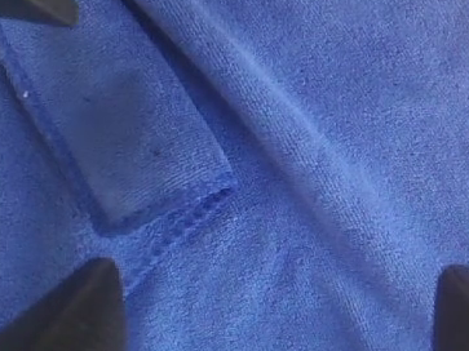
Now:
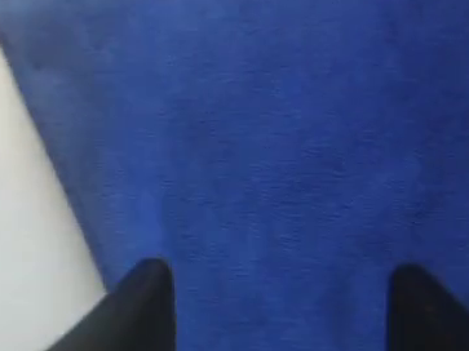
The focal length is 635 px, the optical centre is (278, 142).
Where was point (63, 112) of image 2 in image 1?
out of view
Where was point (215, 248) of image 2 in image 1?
out of view
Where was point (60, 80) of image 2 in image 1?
out of view
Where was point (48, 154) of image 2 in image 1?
out of view
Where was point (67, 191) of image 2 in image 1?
out of view
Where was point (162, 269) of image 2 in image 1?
on the gripper
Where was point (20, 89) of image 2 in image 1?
out of view
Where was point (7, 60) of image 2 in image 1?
out of view
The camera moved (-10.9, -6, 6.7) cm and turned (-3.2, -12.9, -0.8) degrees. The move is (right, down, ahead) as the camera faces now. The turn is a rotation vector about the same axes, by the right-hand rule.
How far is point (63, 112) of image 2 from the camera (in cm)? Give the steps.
Match in image 1: out of view, so can't triangulate
Depth by eye ~ 19.9 cm
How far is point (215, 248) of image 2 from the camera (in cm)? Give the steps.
Match in image 1: out of view, so can't triangulate
Depth by eye ~ 19.3 cm
